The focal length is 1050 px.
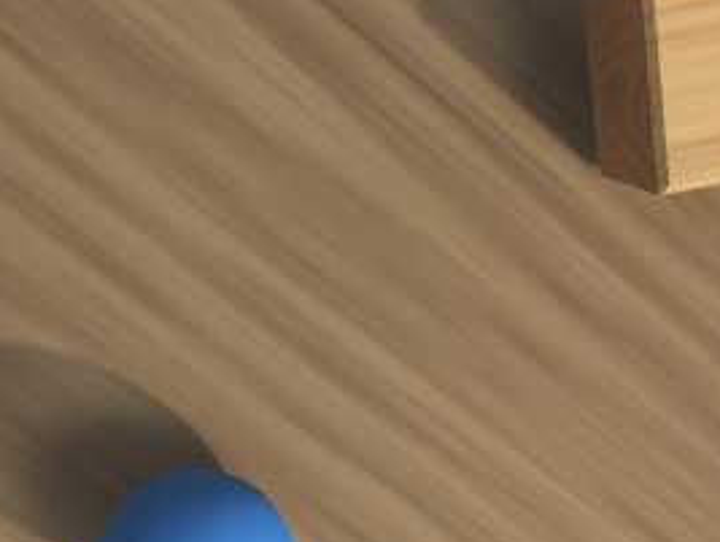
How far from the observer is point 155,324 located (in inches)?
8.22

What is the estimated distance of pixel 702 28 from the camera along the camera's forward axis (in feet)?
0.568

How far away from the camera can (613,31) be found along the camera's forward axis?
0.189 metres

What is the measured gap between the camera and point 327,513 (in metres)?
0.220

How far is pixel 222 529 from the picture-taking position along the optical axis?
18.5cm
